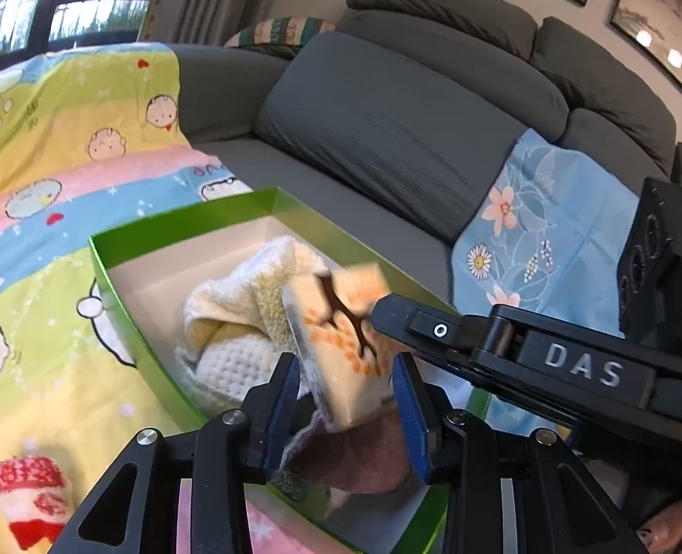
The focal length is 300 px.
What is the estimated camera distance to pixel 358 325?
0.446ft

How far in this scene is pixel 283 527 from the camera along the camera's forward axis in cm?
12.8

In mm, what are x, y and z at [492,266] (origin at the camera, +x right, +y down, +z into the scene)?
(291, -22, 527)

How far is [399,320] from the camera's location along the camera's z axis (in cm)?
12.2

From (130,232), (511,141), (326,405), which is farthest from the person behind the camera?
(511,141)

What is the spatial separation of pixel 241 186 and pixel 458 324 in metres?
0.41

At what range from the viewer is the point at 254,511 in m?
0.13

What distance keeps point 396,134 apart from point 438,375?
18.55 inches

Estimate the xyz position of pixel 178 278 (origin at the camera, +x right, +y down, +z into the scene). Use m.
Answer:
(-0.151, 0.001, 0.250)

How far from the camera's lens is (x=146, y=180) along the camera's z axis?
35.5cm

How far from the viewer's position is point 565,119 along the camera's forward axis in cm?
53.3

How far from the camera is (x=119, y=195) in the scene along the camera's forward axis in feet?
1.02

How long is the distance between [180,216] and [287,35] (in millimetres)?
825

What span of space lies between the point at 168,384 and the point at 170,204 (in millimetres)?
293

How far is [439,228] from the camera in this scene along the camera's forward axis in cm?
55.2

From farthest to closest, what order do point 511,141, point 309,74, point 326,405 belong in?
point 309,74 → point 511,141 → point 326,405

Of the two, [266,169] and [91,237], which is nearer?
[91,237]

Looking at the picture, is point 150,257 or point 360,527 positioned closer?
point 360,527

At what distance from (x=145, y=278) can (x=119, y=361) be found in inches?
3.09

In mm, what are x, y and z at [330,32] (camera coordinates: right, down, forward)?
(-32, -649, 607)

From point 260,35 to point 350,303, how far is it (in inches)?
37.72

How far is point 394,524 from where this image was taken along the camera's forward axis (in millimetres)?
150

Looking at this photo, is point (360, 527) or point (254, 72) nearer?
point (360, 527)
